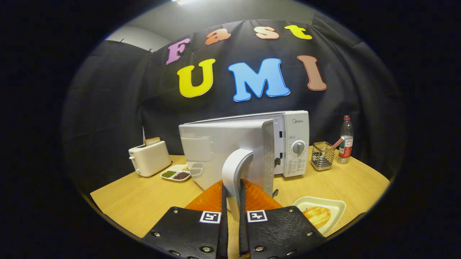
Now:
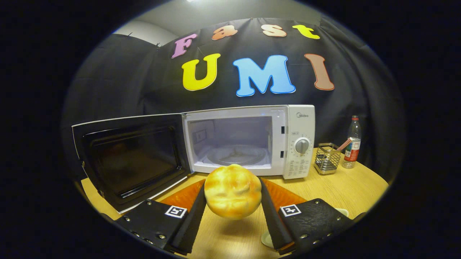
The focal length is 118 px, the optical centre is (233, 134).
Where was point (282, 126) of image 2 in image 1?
[280, 131]
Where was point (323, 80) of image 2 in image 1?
[316, 81]
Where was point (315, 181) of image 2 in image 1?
[313, 177]
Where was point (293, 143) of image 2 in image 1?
[290, 145]
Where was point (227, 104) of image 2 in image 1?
[225, 109]
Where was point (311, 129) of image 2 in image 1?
[306, 132]
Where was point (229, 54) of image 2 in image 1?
[223, 59]
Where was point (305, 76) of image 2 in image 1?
[299, 78]
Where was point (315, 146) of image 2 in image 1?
[311, 145]
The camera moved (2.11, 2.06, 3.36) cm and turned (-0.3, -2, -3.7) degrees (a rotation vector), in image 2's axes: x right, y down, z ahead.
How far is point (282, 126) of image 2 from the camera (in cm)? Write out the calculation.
Match in image 1: (280, 131)
Lens distortion: small
Corrected for the turn = (280, 131) rotated by (0.3, 2, 3.7) degrees = (285, 134)
Shift in y = 134 - 126 = 8 px, too small to triangulate
Depth by eye ≈ 26.9 cm
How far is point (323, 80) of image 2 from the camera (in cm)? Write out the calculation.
Match in image 1: (316, 81)
Lens distortion: too large to triangulate
Depth by eye ≈ 45.6 cm
